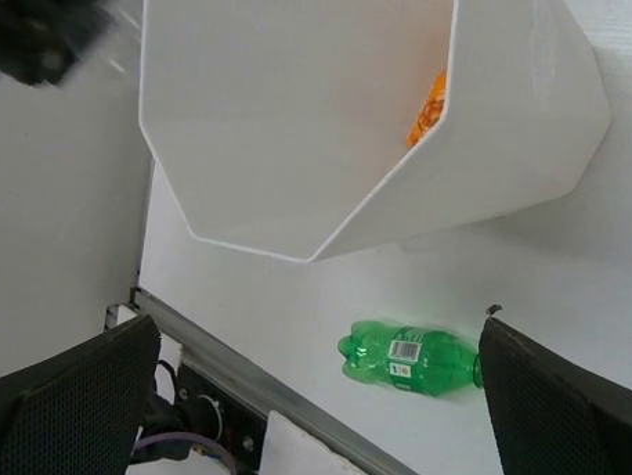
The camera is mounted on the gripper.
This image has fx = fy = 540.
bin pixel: (313, 89)
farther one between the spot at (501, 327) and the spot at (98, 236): the spot at (98, 236)
